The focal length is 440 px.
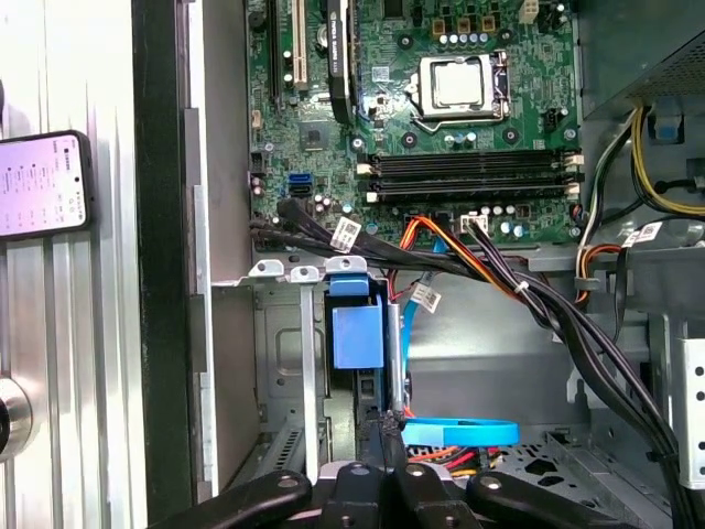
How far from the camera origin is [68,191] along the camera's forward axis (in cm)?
33.8

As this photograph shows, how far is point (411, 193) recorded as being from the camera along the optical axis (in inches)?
11.88

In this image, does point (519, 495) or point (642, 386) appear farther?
point (642, 386)

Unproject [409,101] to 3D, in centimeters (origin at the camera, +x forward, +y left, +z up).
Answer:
(32.4, -4.3, 12.5)

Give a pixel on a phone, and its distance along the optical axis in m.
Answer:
(44, 182), 0.339 m

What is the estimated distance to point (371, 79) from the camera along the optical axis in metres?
0.326

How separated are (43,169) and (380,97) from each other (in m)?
0.269

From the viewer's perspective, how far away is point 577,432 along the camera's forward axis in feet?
1.076

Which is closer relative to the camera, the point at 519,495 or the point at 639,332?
the point at 519,495

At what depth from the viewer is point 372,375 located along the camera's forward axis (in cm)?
18.9

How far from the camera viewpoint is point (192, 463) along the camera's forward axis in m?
0.172

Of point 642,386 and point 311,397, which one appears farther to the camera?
point 642,386

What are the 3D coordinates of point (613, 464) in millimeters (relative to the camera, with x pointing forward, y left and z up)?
(285, -173, -128)

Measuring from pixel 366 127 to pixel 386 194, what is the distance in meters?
0.059

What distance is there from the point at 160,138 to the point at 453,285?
23.7 cm

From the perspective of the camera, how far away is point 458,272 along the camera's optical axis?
10.74 inches

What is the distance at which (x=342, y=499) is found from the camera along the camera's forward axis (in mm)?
93

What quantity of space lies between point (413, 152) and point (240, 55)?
0.147m

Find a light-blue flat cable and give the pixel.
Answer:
(457, 431)
